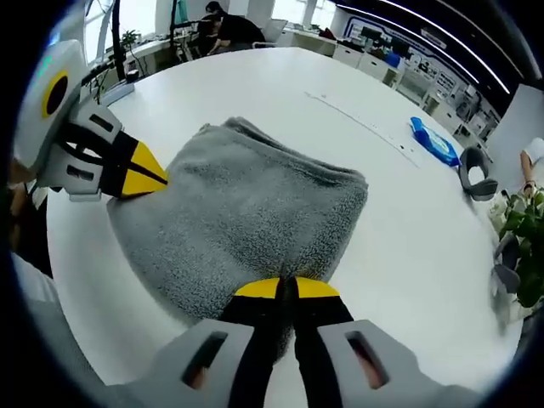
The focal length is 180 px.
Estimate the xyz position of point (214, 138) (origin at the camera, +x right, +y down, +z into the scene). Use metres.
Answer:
(-0.068, -0.062, 0.167)

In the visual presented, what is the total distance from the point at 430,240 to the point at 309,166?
20.5 centimetres

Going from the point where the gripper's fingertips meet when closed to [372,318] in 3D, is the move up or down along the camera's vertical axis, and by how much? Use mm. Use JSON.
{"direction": "down", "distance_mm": 56}

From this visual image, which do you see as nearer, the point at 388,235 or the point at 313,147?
the point at 388,235

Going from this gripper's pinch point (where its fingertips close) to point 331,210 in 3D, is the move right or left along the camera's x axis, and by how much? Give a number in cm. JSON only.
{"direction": "right", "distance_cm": 2.5}

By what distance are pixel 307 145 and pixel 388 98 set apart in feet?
1.705

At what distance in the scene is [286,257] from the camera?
0.377ft

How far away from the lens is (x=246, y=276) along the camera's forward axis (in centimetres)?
10.5

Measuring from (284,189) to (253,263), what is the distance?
61 millimetres

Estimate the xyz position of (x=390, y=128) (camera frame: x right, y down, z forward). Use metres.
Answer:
(0.245, -0.158, 0.331)

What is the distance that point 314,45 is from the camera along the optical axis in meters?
2.419

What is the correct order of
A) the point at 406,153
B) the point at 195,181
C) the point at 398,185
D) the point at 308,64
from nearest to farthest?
the point at 195,181, the point at 398,185, the point at 406,153, the point at 308,64

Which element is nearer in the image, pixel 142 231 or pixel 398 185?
pixel 142 231

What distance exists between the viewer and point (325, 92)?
36.4 cm

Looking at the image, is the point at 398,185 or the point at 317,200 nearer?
the point at 317,200

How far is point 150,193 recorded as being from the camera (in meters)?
0.124

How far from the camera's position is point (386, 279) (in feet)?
0.485

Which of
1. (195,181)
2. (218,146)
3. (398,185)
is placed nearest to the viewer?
(195,181)

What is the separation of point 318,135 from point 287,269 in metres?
0.204

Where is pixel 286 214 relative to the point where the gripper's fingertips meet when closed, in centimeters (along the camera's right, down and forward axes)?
(-0.8, -4.4, 0.0)

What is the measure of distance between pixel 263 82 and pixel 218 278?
1.287 feet

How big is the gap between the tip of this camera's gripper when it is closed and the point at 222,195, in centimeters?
8.2

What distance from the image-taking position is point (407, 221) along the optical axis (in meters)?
0.193

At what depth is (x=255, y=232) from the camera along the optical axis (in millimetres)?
120

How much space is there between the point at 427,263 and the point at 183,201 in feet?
0.907

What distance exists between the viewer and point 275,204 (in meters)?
0.132

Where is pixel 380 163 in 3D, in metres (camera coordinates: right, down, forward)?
(0.152, -0.054, 0.245)
